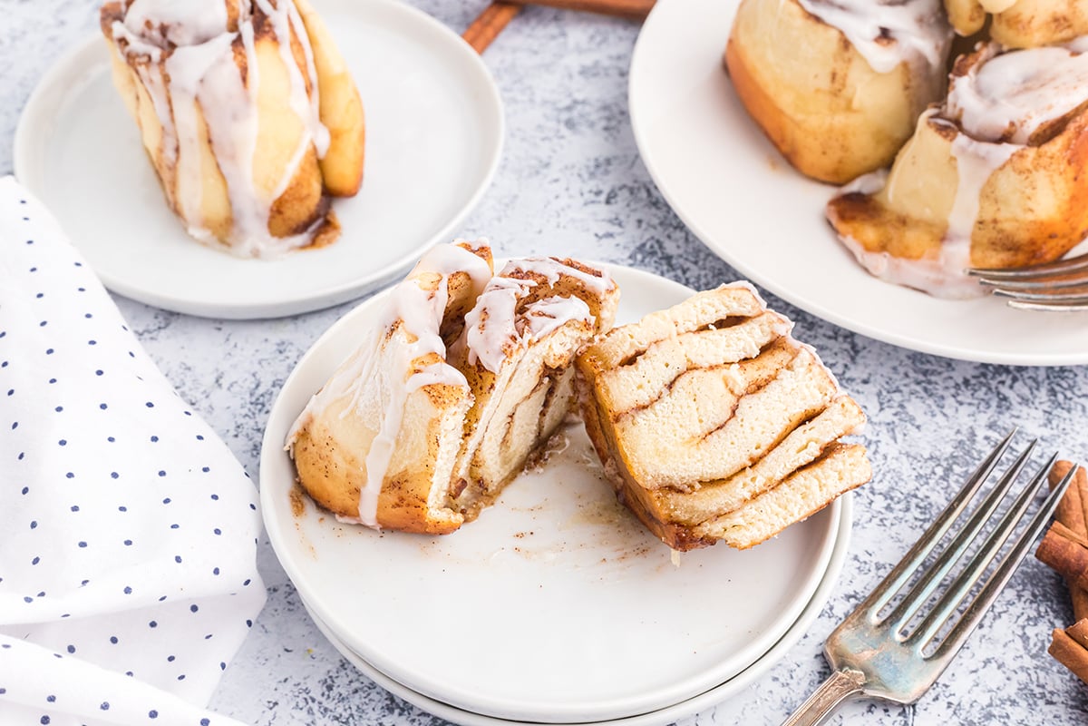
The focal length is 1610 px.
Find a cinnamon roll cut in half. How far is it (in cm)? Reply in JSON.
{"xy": [450, 388], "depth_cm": 34.5}
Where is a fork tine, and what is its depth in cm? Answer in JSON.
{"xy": [1003, 571], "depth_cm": 36.3}
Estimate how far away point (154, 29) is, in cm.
41.8
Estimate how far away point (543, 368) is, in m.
0.370
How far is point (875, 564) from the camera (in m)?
0.379
